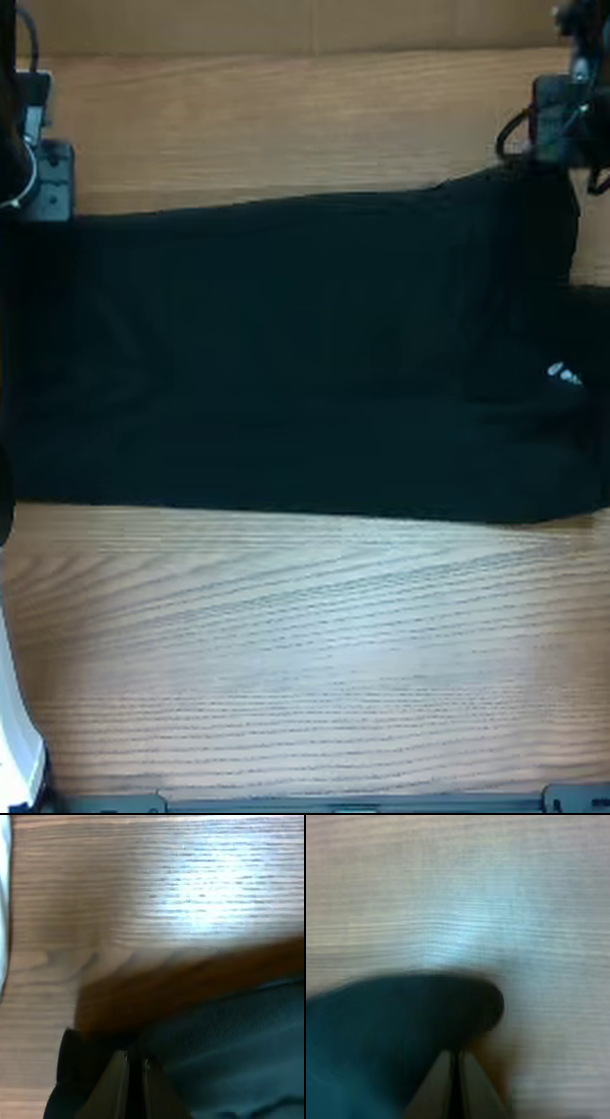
Operator: Depth of the point at 40,934 from the viewer? Answer in centimetres. Number only.
Robot: 20.5
Operator: How far does the point at 99,880 lie from the point of view of this shot? Answer in centimetres. Number only.
Robot: 19.8
Operator: depth from camera for the point at 234,867
Answer in centimetres. Number only.
Robot: 19.7
Operator: What's the depth to the point at 59,882? Answer in centimetres. Number only.
Robot: 19.7
Operator: Where along the depth axis is the point at 163,918, counting from the camera? Answer in centimetres. Number only.
Robot: 20.4
Operator: Need depth of the point at 299,941 from the camera. Answer in centimetres. Number only.
Robot: 21.0
Operator: Could you check if the point at 60,1001 is closer to the camera than 9cm? Answer yes or no.
Robot: No
